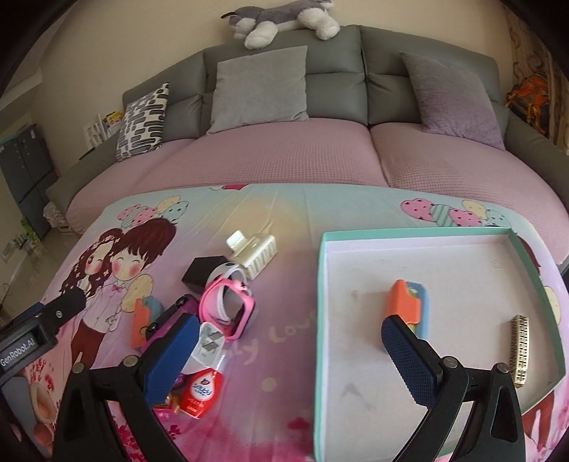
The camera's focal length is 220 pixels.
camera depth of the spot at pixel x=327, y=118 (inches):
28.7
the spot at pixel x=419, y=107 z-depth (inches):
21.9
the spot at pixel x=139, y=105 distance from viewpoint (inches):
30.1
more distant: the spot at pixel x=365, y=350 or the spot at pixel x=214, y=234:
spot at pixel x=214, y=234
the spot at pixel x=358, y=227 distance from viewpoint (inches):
10.9
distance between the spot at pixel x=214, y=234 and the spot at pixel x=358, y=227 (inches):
8.0
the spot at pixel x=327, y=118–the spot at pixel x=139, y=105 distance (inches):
38.6
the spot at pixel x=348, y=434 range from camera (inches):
4.9
